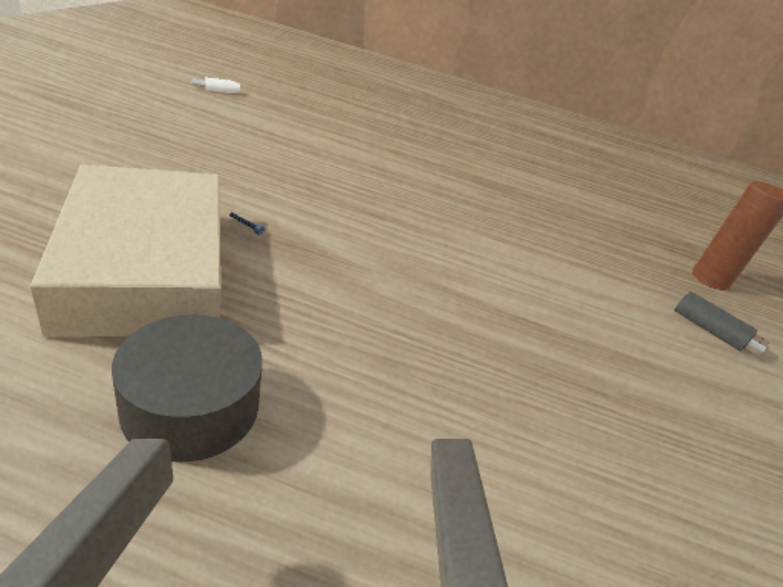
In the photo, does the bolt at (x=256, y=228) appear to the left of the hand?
yes

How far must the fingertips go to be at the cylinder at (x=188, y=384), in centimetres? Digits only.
6.1

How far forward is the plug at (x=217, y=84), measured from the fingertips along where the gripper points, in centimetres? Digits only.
35.1

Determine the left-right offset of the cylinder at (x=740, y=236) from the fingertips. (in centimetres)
right: 23.9

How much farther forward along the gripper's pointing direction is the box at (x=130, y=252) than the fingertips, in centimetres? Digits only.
9.3

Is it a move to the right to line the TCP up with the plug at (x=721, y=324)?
yes

